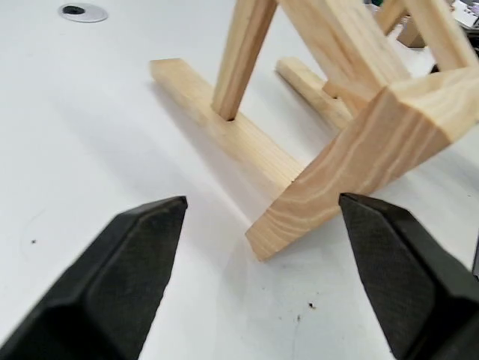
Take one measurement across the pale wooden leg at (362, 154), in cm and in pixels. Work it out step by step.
True size ≈ 3.1 cm
Opposite edges: (346, 128), (382, 186)
Size in pixels = √((382 − 346)² + (186 − 128)²) = 68 px
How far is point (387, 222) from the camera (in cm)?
6.7
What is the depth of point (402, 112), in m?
0.077
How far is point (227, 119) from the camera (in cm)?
26.8
